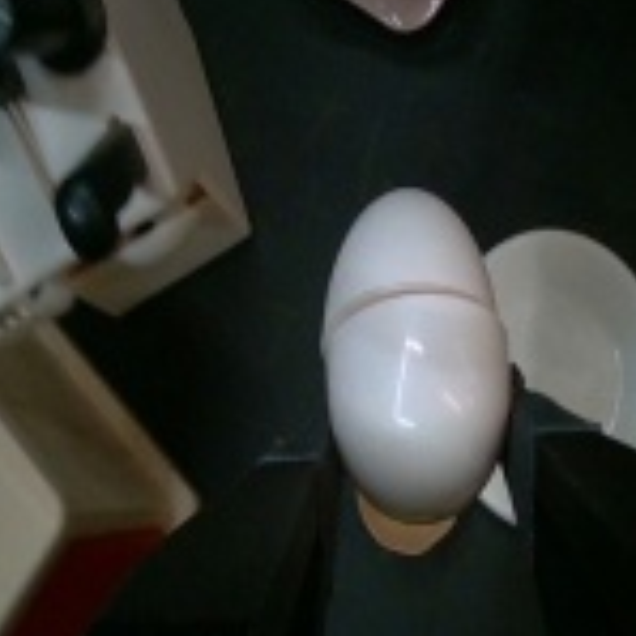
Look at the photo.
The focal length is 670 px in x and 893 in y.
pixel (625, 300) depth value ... 0.27 meters
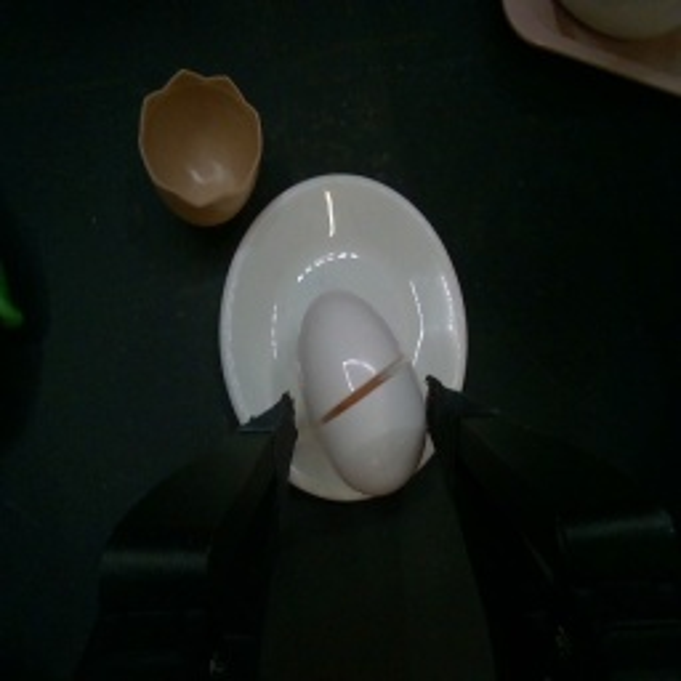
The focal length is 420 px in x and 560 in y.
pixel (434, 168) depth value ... 0.20 meters
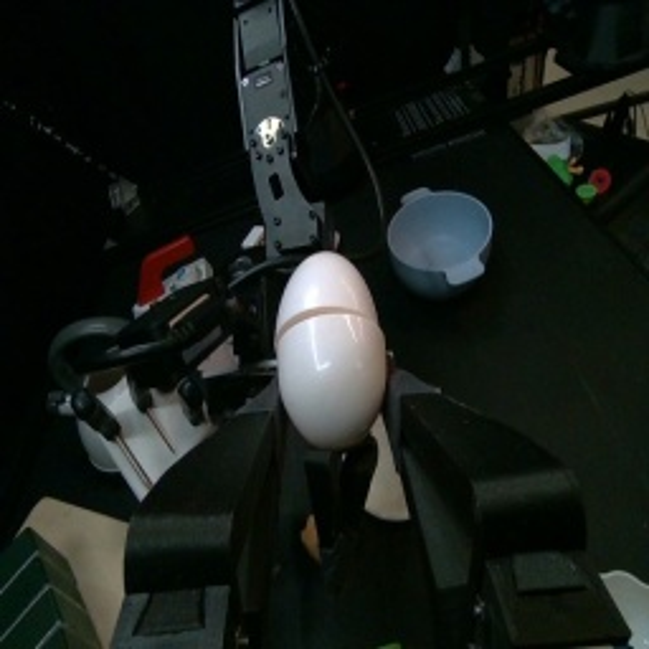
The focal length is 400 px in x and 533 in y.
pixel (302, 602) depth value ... 0.32 meters
